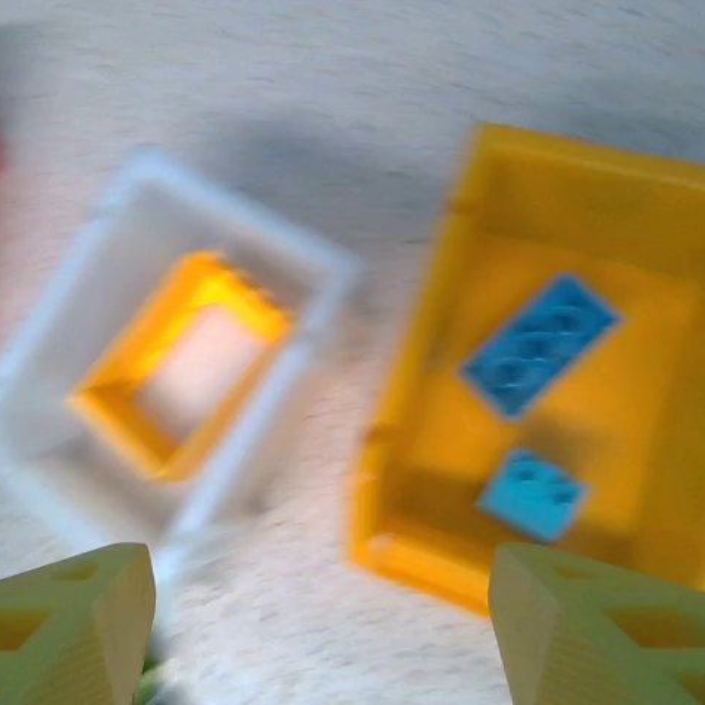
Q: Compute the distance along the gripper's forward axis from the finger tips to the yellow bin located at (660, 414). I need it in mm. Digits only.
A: 143
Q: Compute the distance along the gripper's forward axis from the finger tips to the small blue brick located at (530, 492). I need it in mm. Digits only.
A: 115
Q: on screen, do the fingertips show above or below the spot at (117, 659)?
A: above
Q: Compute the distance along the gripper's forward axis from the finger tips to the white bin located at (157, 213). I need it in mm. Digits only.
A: 201
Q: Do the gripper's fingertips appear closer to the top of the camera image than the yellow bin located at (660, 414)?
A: no
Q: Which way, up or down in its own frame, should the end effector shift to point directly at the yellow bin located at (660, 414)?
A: down
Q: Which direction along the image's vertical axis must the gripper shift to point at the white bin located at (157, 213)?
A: up
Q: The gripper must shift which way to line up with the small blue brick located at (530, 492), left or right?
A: right
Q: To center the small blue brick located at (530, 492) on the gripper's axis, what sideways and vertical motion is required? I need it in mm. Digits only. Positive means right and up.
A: [86, -78]
